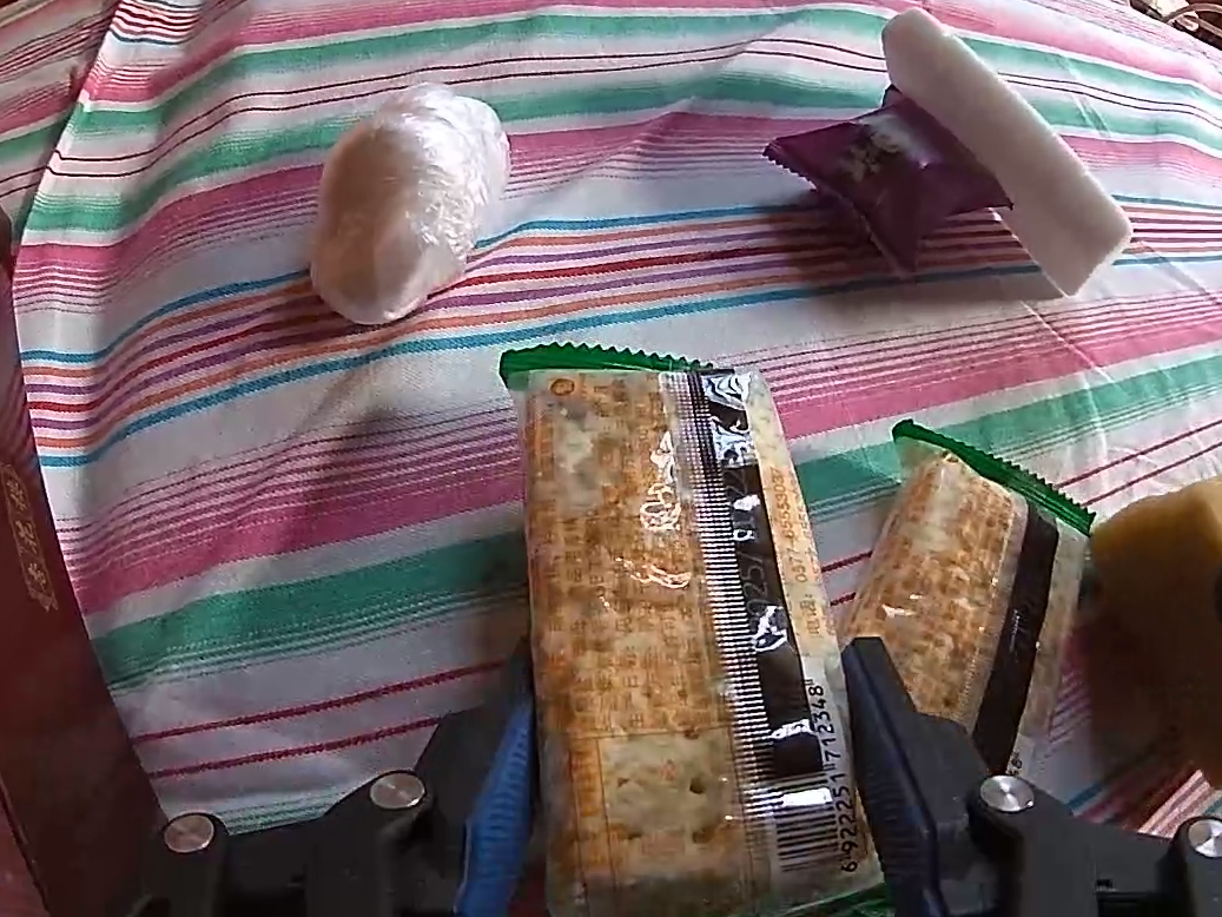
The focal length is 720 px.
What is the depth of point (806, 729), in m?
0.100
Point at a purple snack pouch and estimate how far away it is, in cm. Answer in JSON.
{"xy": [876, 169], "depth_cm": 18.3}
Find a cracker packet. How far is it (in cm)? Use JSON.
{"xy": [675, 628], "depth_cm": 10.7}
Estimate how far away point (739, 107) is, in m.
0.214
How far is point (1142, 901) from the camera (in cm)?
6.1
